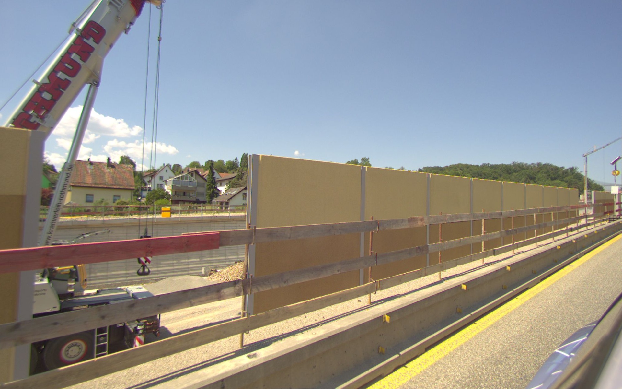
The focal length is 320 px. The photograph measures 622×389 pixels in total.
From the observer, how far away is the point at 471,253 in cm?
1879

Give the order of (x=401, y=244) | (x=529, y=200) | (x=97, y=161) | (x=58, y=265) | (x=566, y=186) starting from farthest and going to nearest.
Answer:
(x=97, y=161)
(x=566, y=186)
(x=529, y=200)
(x=58, y=265)
(x=401, y=244)

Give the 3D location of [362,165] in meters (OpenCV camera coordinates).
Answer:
(2.19, -0.96, 12.77)

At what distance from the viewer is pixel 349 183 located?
12.3 m

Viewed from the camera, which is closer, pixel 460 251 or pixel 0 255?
pixel 0 255

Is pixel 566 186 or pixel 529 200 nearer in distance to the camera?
pixel 529 200

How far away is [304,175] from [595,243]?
8.77 meters

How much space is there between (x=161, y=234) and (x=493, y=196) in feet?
85.5

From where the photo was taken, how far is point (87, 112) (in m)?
11.7

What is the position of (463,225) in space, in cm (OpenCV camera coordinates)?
(890, 191, 1827)

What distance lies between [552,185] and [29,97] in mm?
37678

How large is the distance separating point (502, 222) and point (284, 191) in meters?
18.5

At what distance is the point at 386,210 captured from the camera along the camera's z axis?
539 inches

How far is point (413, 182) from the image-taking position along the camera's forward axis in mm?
15105

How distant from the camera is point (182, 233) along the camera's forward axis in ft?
95.7

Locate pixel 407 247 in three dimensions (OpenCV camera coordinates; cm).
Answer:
(457, 246, 1461)

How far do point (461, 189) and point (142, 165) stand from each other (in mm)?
16182

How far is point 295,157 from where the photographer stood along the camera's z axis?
10597 mm

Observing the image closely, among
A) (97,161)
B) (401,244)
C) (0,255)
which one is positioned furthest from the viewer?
(97,161)

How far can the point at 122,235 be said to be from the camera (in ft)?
85.5

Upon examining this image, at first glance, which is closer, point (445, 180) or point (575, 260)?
point (575, 260)

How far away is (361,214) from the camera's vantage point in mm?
12700

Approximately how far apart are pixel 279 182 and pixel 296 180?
71cm
